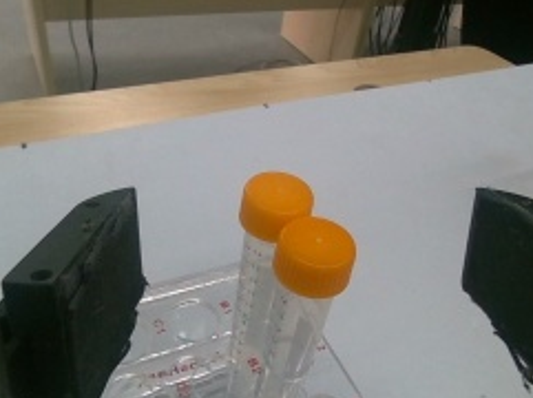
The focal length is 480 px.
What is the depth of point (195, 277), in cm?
17.4
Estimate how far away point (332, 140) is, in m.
0.40
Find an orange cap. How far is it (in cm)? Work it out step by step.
Location: (315, 257)
Endpoints: (303, 296), (325, 219)
Apparent span = √((325 - 303)² + (296 - 219)²) = 80 px
Physical span ≈ 2.2 cm
Distance from the camera = focal length · physical span / apparent span = 480 · 2.2 / 80 = 13.2 cm
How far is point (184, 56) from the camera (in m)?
2.08
